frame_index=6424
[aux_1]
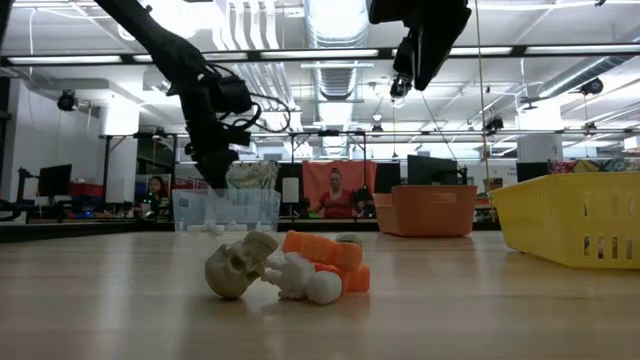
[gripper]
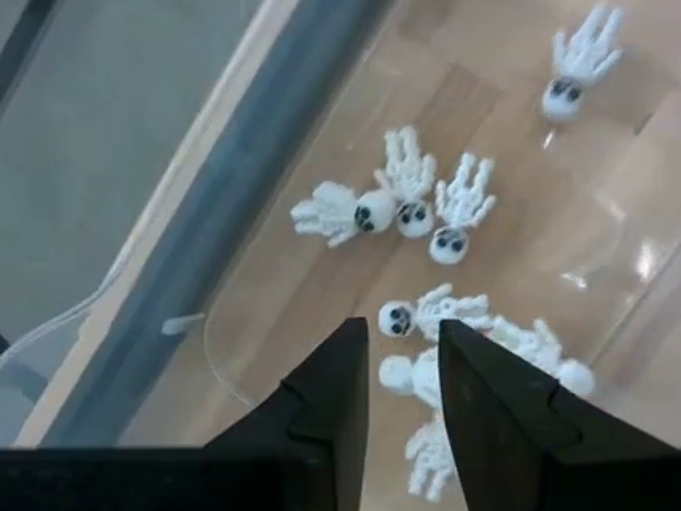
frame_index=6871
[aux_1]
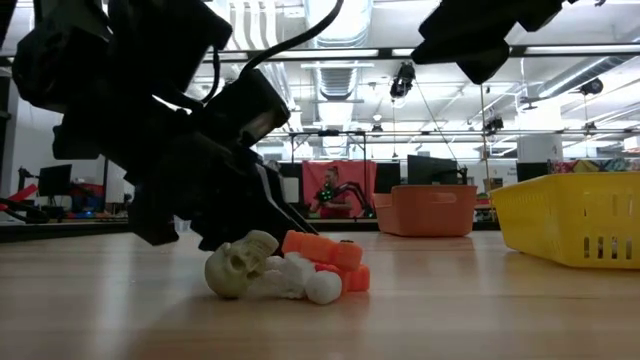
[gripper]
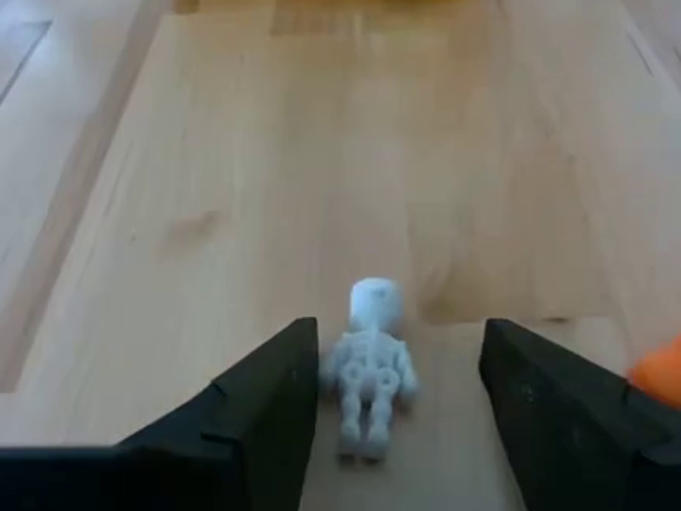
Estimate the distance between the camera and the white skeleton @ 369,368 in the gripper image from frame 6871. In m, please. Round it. Maybe 0.10 m.
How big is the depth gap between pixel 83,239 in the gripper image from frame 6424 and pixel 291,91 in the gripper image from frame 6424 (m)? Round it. Roughly 1.06 m farther from the camera.
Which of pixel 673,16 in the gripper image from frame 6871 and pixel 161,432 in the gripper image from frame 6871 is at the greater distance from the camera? Pixel 673,16 in the gripper image from frame 6871 sits farther back.
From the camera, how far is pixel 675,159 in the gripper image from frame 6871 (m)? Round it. 0.14 m or so.
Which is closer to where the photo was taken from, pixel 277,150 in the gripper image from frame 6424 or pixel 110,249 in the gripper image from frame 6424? That's pixel 277,150 in the gripper image from frame 6424.
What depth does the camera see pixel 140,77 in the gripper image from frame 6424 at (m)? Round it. Its depth is about 1.18 m.
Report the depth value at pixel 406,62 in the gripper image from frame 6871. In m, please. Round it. 0.17 m.
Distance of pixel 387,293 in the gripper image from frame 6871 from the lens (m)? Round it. Somewhere near 0.11 m.
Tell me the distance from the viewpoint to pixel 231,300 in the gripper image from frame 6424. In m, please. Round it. Estimated at 0.20 m.
